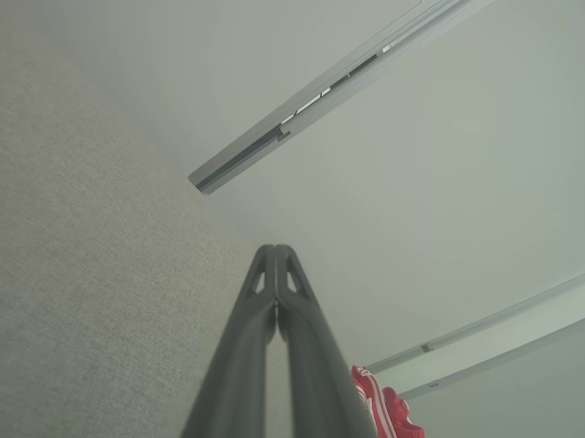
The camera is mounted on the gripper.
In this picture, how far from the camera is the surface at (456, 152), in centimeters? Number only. 76.1
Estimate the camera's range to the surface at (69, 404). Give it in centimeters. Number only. 14.5
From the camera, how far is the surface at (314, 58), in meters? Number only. 0.619
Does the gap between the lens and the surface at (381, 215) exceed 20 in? yes
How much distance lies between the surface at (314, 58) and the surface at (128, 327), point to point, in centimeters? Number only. 60.2
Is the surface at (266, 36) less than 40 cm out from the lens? no
